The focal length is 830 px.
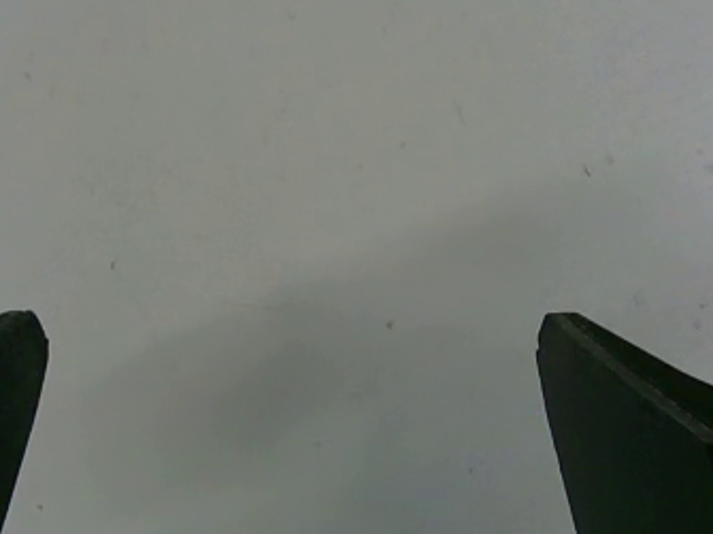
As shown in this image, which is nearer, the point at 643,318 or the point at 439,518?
the point at 643,318

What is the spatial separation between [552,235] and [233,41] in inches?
5.55

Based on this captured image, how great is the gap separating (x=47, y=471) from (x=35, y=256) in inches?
3.83

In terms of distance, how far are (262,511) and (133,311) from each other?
0.319ft

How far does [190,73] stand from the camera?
32.0 centimetres

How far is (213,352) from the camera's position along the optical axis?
327 mm

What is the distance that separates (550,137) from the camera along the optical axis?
0.270m

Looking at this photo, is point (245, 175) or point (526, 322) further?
point (245, 175)

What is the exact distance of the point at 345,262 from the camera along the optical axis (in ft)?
0.992

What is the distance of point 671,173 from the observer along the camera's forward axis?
0.257 m

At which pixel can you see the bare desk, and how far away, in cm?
(337, 101), 29.7 cm

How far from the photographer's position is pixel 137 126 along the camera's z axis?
33.1cm

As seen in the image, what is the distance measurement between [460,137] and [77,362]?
0.635 ft

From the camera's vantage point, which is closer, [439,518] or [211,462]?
[439,518]

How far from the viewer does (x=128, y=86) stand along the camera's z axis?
13.03 inches

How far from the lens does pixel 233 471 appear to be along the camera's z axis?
1.078ft

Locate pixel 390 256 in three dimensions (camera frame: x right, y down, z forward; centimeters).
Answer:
(1.2, -0.5, 29.6)

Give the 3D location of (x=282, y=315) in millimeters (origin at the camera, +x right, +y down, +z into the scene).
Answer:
(-29, 18, 314)
